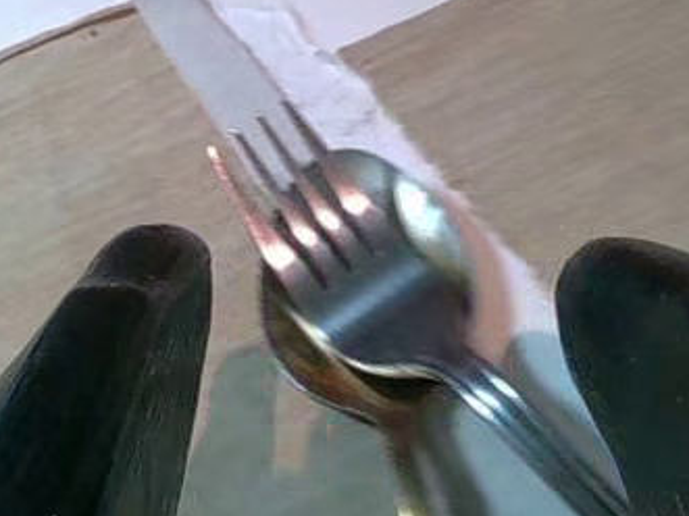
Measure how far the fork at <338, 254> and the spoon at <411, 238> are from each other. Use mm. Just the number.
15

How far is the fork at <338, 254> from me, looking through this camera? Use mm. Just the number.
173

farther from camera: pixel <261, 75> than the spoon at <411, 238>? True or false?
true

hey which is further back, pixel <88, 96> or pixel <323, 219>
pixel <88, 96>

